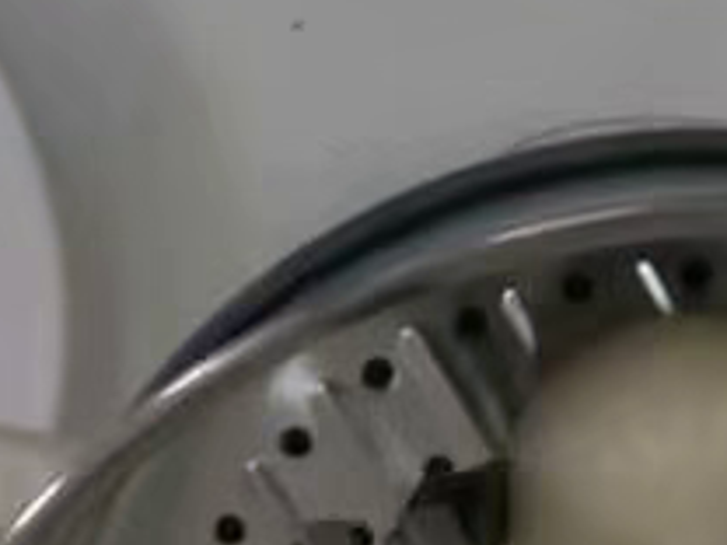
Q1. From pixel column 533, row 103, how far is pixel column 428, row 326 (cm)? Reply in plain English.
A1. That's roughly 15.1 cm.

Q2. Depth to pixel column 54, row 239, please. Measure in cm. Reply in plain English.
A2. 38.7 cm, roughly.

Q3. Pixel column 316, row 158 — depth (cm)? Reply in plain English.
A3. I'd say 39.3 cm.

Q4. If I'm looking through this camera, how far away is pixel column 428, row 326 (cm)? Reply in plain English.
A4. Its depth is about 24.7 cm.

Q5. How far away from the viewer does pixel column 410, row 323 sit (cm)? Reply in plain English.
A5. The depth is 24.7 cm.

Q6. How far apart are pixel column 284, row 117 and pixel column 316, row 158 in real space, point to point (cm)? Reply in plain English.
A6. 1.7 cm or so.

